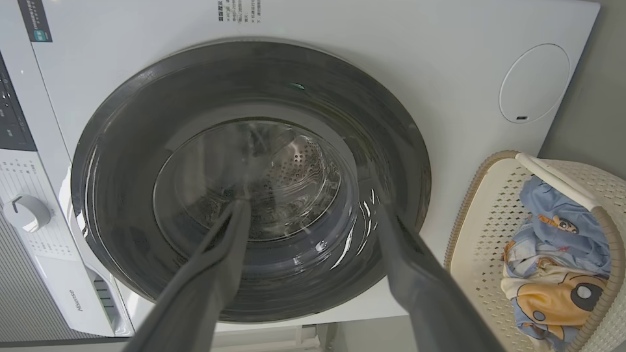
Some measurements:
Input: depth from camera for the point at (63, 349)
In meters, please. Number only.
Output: 1.871
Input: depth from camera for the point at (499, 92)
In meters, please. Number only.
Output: 0.420
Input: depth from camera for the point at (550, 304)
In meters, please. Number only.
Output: 0.406
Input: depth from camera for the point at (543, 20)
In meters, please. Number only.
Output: 0.380
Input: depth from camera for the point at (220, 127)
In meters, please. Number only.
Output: 0.384
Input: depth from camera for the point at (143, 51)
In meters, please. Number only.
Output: 0.330
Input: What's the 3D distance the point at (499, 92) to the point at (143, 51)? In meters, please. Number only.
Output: 0.442
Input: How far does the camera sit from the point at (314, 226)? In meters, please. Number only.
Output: 0.504
